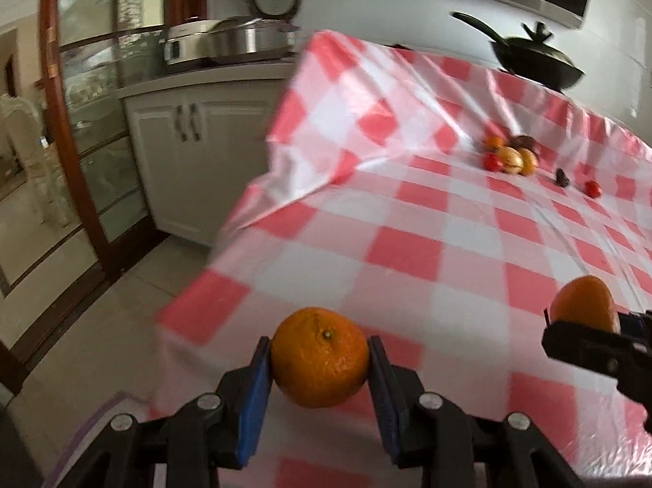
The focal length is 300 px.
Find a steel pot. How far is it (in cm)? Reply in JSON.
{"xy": [235, 42], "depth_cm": 79.5}
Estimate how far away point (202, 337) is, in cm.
16.3
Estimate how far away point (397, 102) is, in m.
0.349
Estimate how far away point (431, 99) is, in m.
0.440
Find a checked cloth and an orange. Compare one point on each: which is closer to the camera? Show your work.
Checked cloth: pixel (420, 244), depth ≈ 24.0 cm
Orange: pixel (320, 358), depth ≈ 9.8 cm
Depths: 9.8 < 24.0
Closer: orange
